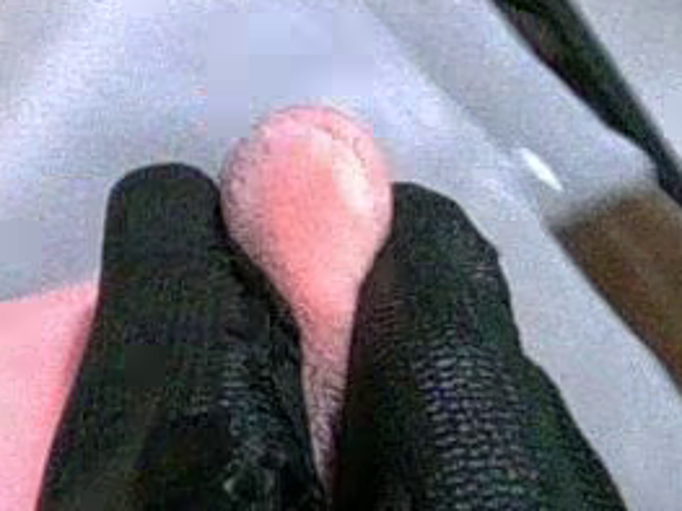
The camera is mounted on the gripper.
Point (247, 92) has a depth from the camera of 30.5 cm.
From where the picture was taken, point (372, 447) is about 6.7 cm away.
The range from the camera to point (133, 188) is 8.4 cm.
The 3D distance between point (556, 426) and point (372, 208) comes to 2.0 cm.
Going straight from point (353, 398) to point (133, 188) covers 2.6 cm.
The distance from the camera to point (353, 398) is 7.2 cm.
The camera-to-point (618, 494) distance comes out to 6.9 cm.
